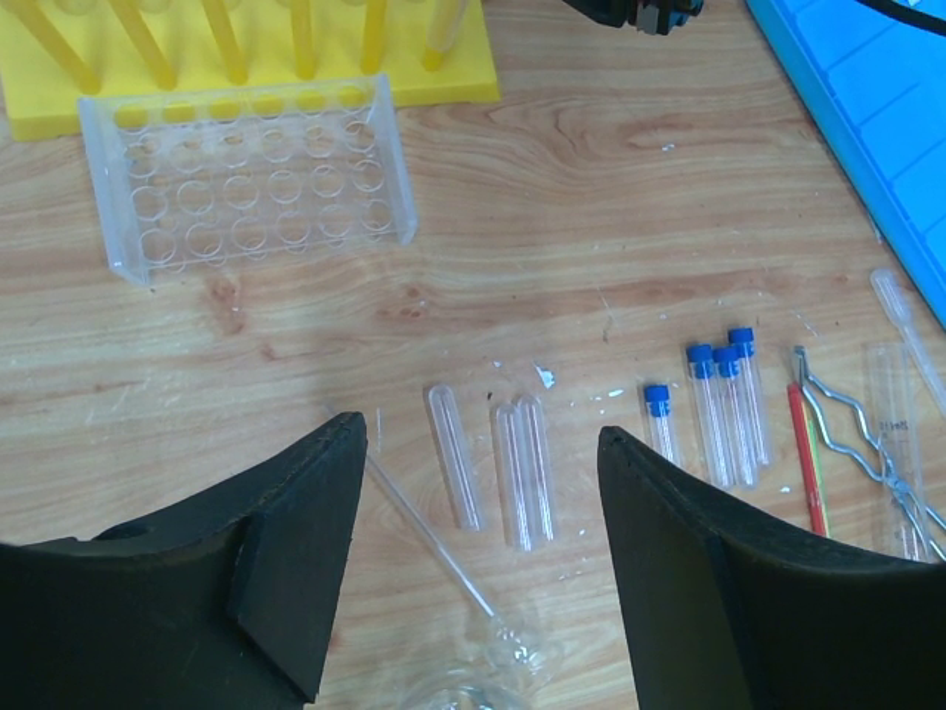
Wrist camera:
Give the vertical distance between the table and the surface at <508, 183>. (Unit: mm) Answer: The surface at <508, 183> is 0 mm above the table.
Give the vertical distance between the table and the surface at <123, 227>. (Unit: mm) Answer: Measured up from the table, the surface at <123, 227> is at 34 mm.
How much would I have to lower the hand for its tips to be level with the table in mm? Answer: The tool tip's height over the table is 153 mm.
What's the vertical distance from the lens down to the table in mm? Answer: The camera is 299 mm above the table.
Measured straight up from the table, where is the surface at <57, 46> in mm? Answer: Relative to the table, the height of the surface at <57, 46> is 47 mm.
